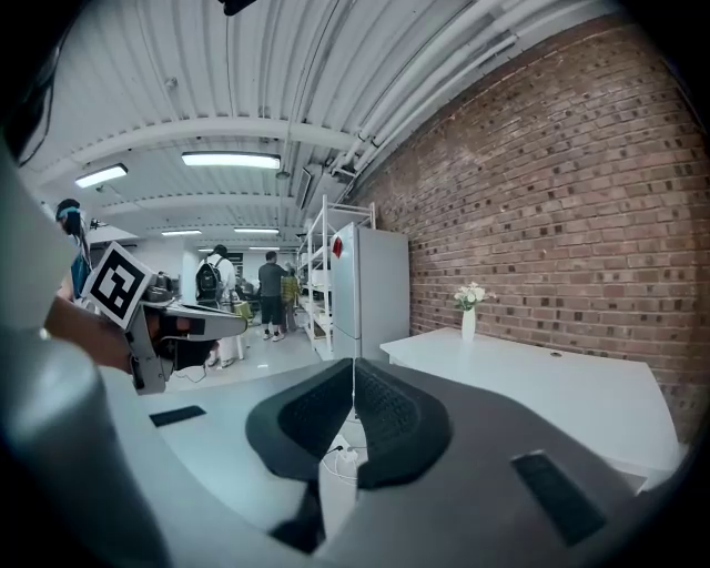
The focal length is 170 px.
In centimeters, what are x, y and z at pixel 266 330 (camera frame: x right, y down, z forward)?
(-184.2, 104.6, 316.7)

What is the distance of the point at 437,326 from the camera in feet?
4.004

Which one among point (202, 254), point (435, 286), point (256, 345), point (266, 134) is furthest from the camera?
point (202, 254)

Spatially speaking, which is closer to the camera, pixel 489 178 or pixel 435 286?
pixel 489 178

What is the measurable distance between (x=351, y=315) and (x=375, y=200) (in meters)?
1.526

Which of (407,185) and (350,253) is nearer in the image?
(350,253)

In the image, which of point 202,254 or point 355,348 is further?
point 202,254

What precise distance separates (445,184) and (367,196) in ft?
4.190

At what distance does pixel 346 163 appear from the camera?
1828 millimetres

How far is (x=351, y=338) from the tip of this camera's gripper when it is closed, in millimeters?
1201

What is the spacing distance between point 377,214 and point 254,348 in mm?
2767

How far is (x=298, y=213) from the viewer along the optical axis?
13.584 ft

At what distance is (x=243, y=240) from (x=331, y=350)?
15.115 feet

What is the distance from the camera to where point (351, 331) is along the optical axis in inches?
48.23

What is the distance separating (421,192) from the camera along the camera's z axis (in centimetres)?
132.6

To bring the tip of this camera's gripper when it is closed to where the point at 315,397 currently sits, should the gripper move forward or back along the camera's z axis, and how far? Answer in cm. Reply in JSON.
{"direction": "back", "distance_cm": 4.5}

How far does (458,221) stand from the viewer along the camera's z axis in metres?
1.030

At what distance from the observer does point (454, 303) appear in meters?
1.090

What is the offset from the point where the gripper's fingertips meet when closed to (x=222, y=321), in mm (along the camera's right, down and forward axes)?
(-172, 3, 82)

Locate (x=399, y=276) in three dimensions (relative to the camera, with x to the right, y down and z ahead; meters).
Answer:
(0.365, -0.023, 1.373)

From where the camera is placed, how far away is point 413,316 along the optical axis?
1471 mm

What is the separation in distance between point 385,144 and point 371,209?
0.728 meters

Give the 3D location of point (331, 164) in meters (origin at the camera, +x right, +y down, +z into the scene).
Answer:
(-0.359, -1.660, 2.148)

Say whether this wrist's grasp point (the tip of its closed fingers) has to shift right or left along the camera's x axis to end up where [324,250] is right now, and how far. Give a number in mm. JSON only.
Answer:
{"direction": "left", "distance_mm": 308}

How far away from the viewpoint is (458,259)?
1.051m

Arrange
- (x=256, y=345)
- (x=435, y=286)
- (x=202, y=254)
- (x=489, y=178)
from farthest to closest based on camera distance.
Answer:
(x=202, y=254) → (x=256, y=345) → (x=435, y=286) → (x=489, y=178)

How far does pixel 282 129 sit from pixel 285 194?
6.316 feet
